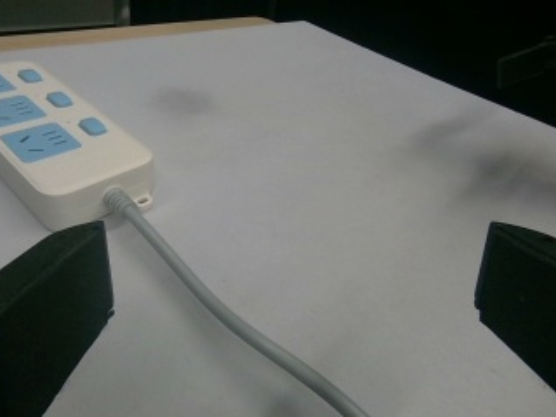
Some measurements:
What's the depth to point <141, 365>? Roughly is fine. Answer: 6 inches
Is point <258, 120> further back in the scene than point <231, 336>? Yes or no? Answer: yes
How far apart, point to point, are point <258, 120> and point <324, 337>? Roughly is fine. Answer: 9 inches
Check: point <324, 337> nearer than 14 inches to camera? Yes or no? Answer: yes
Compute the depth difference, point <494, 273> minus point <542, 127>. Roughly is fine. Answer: -17 inches
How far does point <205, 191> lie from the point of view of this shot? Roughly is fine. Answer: 10 inches
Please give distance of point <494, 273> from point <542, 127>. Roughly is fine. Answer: 21 inches
